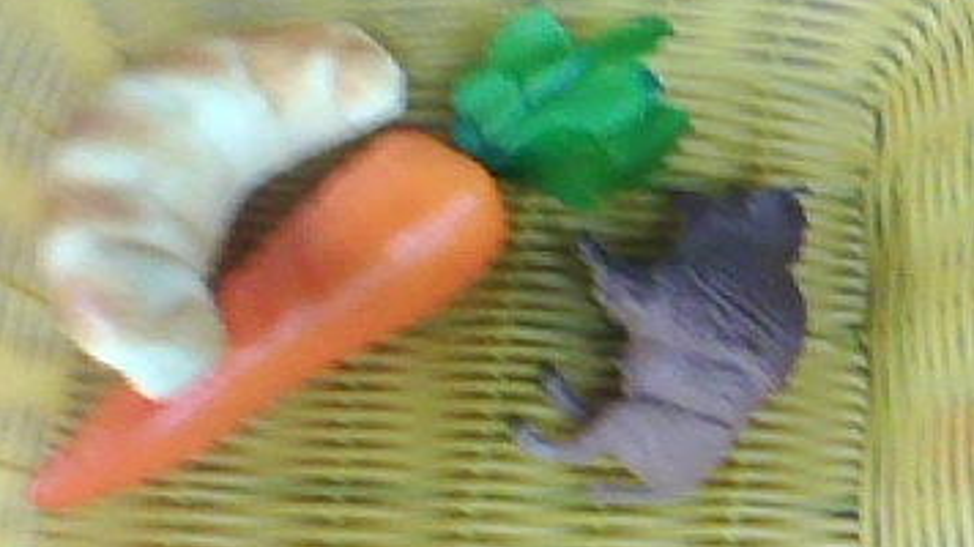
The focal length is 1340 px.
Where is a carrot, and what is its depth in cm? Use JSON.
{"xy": [403, 225], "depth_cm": 33.4}
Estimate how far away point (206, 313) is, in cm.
31.7
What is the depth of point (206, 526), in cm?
35.1
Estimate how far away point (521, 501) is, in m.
0.350
